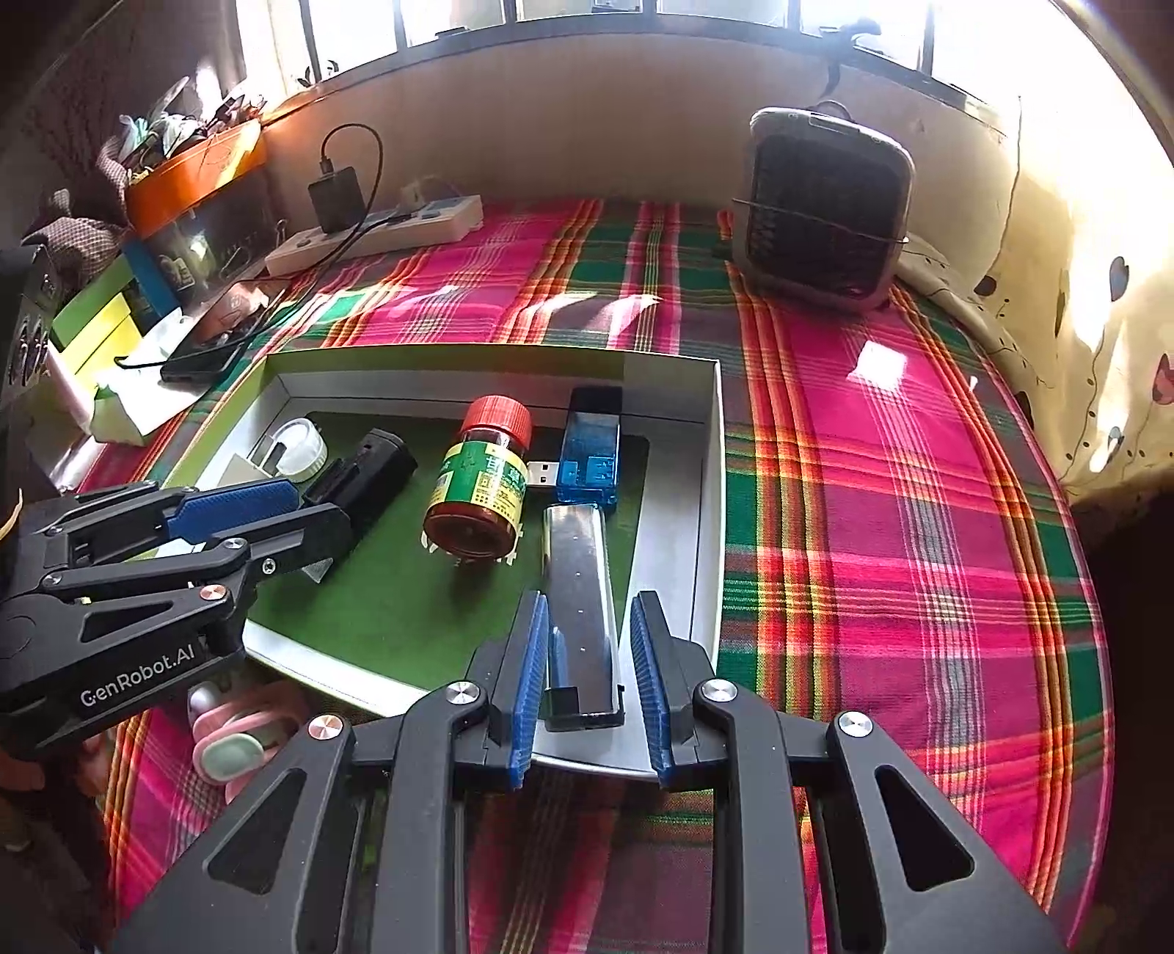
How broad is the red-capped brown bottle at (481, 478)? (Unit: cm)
It measures about 3.1 cm.
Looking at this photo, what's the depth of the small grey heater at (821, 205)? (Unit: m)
Roughly 0.209 m from the viewpoint.
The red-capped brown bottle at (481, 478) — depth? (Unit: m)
Looks like 0.145 m.
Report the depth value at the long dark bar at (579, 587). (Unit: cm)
14.1 cm from the camera.
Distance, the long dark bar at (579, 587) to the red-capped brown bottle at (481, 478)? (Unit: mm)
Close to 47 mm.
